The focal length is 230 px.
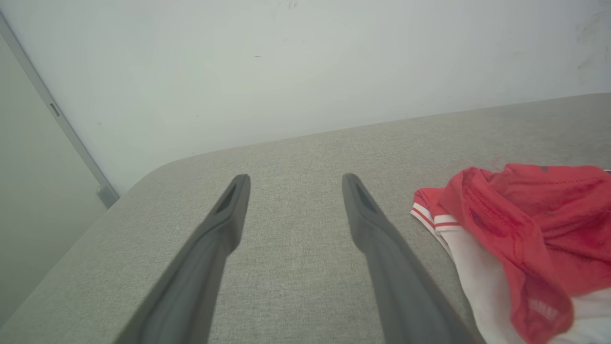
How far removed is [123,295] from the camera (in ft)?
0.754

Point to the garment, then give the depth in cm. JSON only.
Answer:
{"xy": [520, 239], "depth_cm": 15.3}

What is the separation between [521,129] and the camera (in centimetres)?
35.1

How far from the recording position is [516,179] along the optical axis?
17.8 centimetres

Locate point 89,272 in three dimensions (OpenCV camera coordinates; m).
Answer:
(-0.264, 0.133, 0.268)

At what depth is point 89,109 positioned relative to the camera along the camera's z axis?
0.656 meters

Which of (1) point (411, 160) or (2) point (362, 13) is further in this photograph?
(2) point (362, 13)

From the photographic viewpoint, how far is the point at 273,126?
66.9 centimetres

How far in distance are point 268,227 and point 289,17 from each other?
49.5 cm

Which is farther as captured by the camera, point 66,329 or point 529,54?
point 529,54

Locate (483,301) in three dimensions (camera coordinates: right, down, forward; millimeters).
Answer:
(136, 106, 171)

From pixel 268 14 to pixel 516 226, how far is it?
59.4 cm

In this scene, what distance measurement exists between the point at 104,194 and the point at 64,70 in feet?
1.299

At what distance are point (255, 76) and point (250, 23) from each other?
0.122 metres

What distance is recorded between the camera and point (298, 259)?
9.04 inches

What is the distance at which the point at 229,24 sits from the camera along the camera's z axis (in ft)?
1.793

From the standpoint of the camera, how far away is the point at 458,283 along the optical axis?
0.614ft

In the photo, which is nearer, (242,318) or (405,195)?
(242,318)
